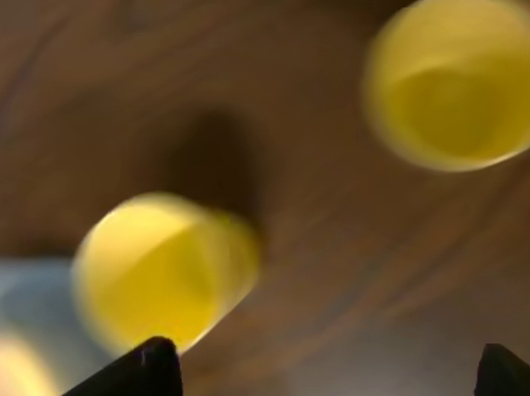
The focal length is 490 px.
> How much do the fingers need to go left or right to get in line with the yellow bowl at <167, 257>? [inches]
left 3.6
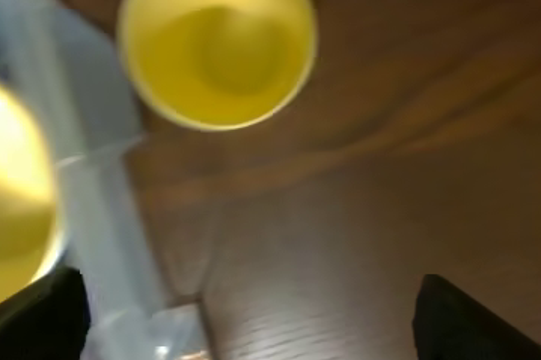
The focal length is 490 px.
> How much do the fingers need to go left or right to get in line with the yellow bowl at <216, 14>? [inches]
left 0.6
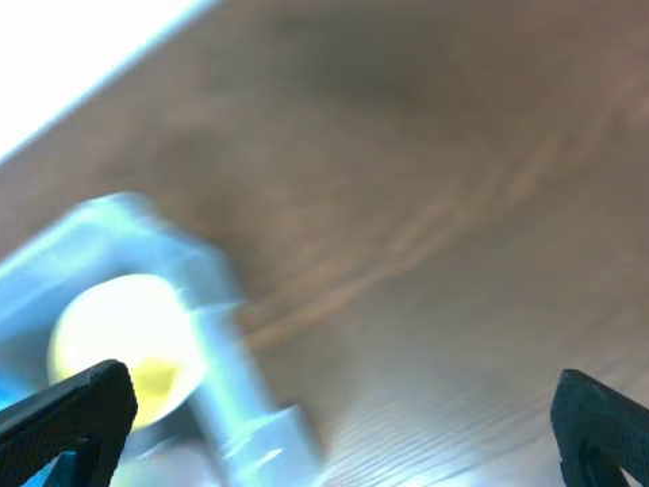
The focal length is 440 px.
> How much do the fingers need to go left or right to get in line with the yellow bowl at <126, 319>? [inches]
left 6.8
